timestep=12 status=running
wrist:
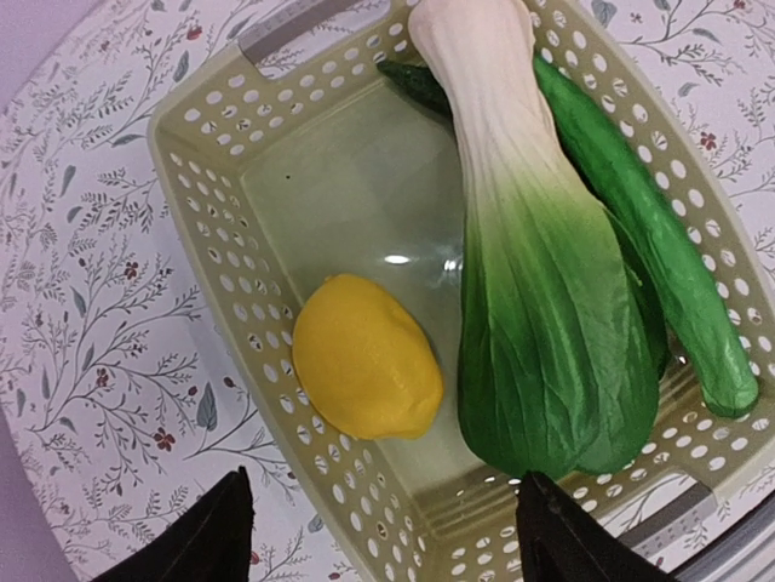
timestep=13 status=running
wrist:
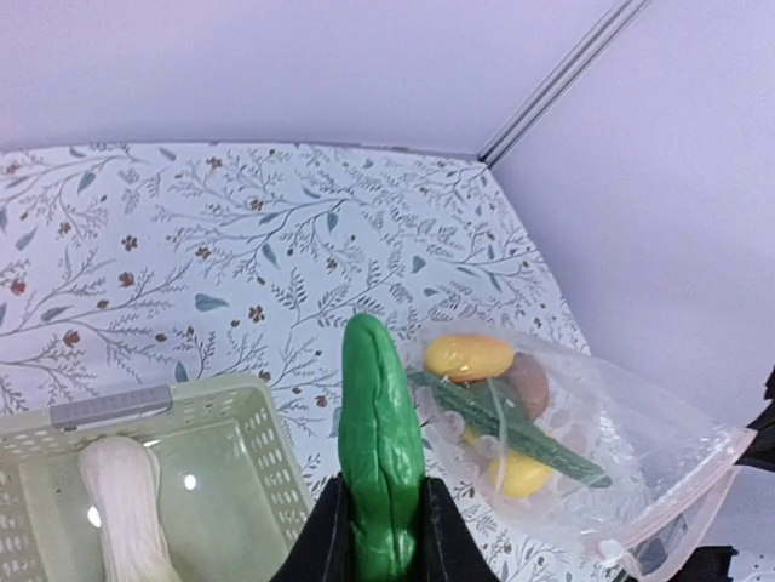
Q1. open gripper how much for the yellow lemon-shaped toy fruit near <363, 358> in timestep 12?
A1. 3.2in

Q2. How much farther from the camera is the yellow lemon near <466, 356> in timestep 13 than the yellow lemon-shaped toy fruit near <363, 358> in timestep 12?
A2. 8.9in

